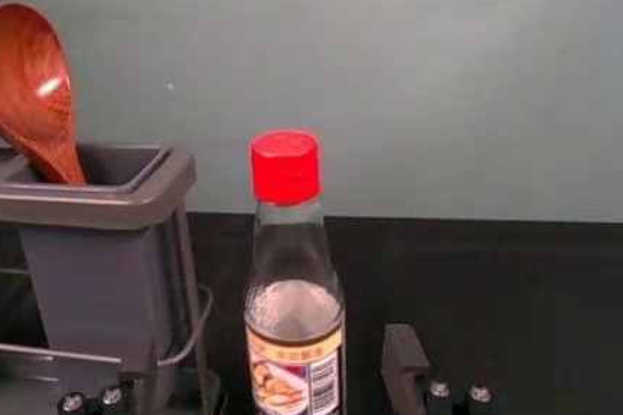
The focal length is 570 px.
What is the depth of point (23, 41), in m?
0.262
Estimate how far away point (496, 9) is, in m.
0.700
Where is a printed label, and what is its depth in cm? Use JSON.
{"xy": [296, 375], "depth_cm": 25.1}
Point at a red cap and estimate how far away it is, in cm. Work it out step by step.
Pixel: (287, 169)
Opposite edges: (285, 130), (285, 205)
Size in the image = 205 - 130 = 75 px
Real size: about 3.3 cm
Depth = focal length * real size / size in the image = 570 * 3.3 / 75 = 25.1 cm
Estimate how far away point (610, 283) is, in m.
0.387
